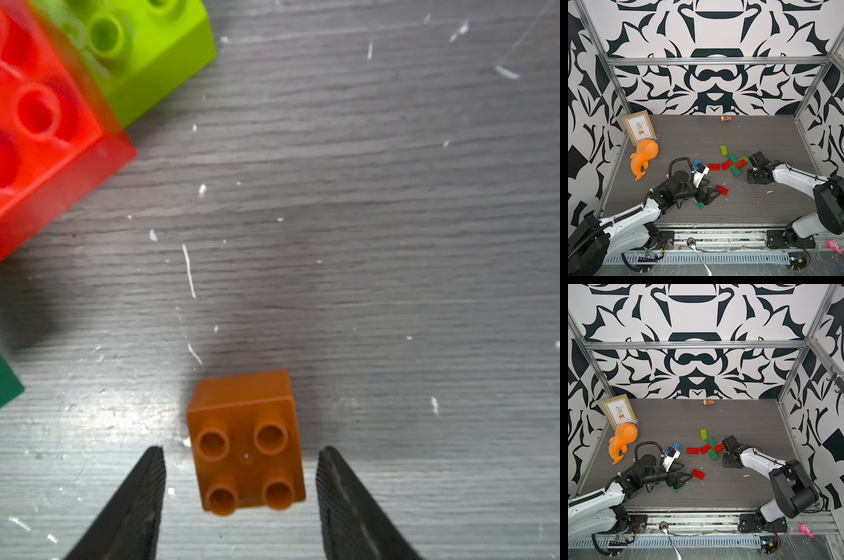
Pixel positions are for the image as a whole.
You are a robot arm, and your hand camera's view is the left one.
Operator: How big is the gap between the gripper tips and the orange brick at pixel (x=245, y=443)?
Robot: 1.3 cm.
